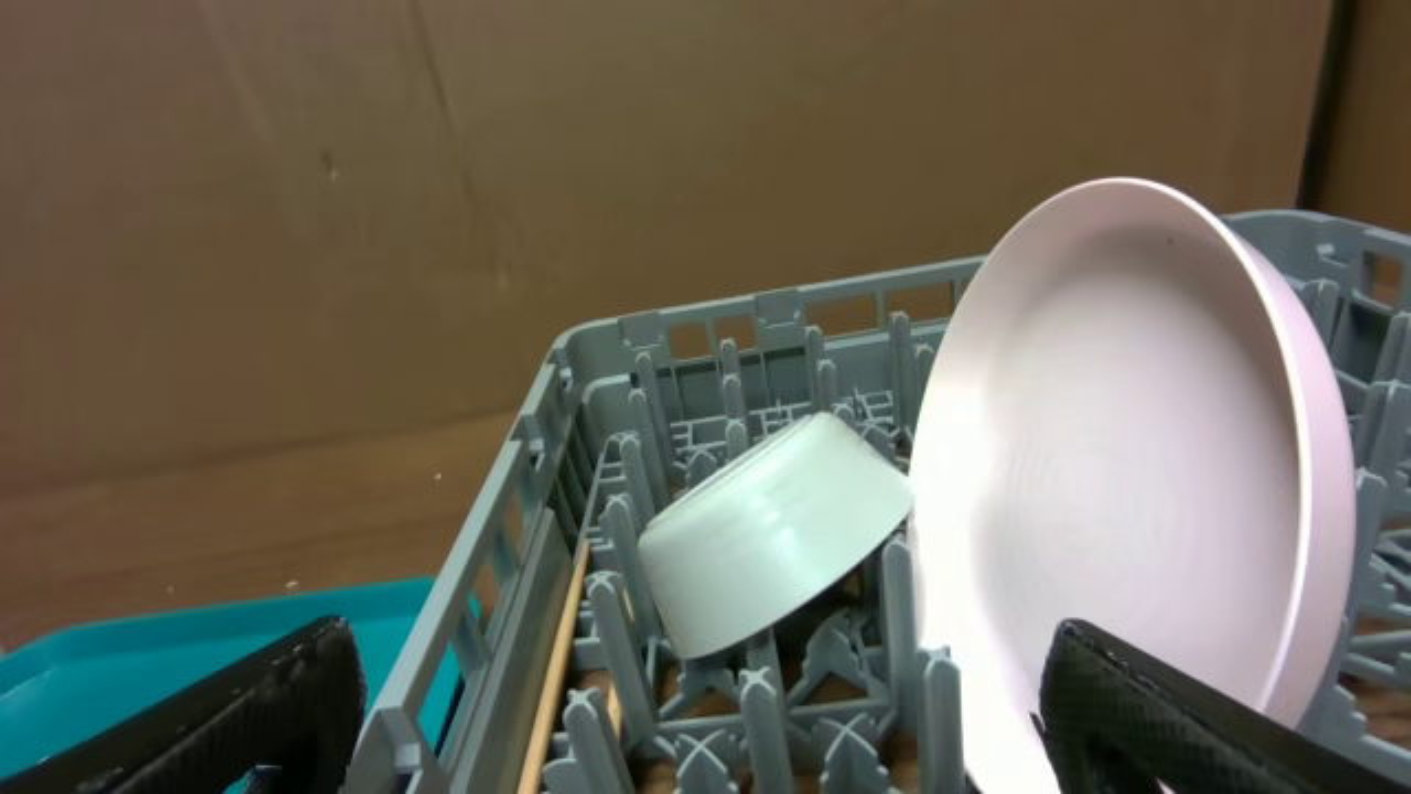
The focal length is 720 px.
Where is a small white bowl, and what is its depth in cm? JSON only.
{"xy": [766, 532], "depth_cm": 23.8}
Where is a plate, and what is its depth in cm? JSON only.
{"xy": [1134, 451], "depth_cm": 21.0}
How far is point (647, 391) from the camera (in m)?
0.49
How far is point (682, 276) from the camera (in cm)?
58.9
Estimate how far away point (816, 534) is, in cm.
23.6
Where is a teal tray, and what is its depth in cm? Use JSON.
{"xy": [91, 673], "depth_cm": 40.0}
